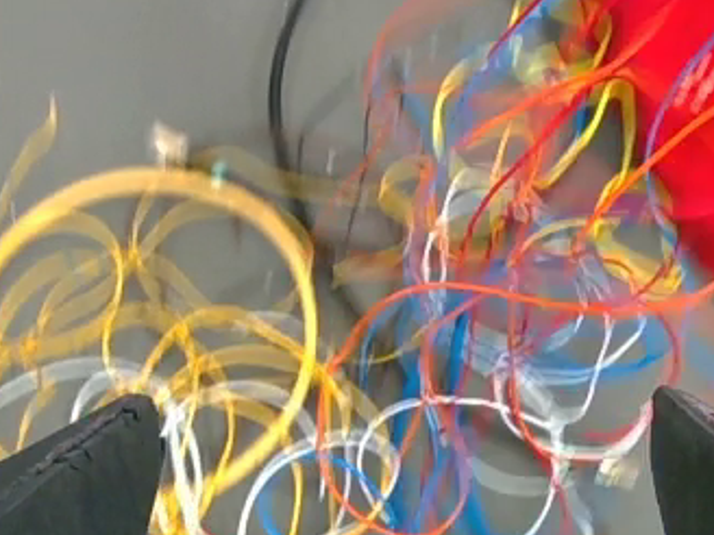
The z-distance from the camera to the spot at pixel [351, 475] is 16 in.
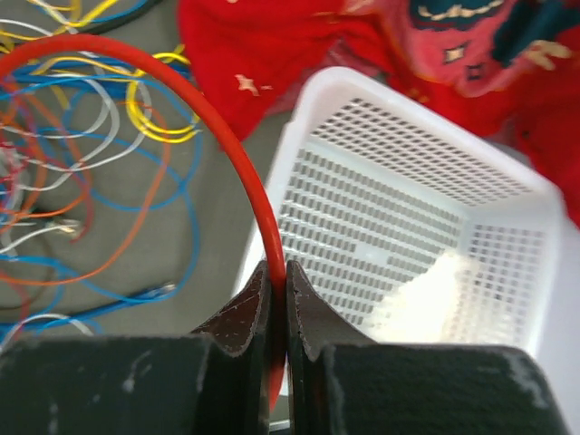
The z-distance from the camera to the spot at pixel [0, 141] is 11 in.
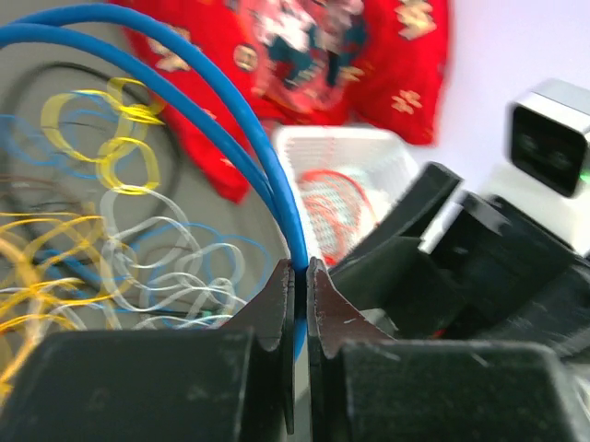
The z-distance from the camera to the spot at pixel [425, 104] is 26 in.
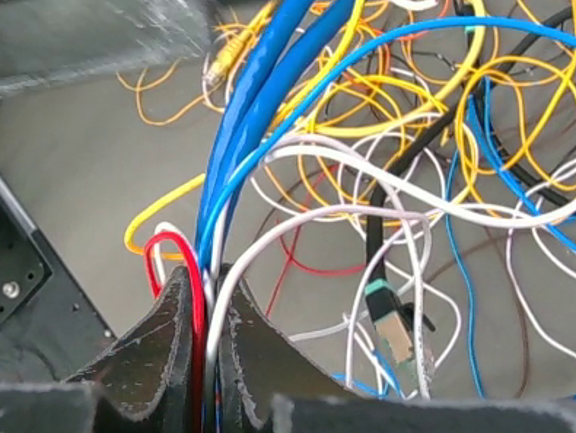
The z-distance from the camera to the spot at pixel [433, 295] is 15 in.
